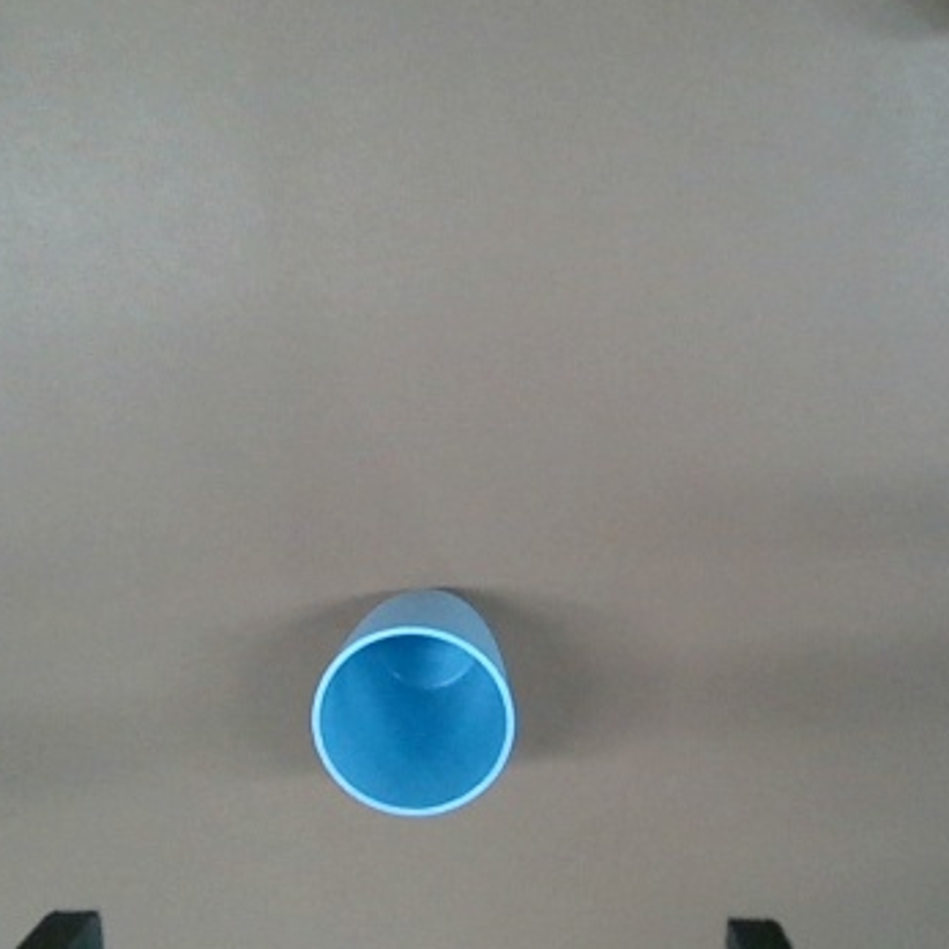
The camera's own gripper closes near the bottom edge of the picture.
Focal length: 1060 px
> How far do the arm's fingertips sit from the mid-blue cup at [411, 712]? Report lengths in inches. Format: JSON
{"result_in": 13.1}
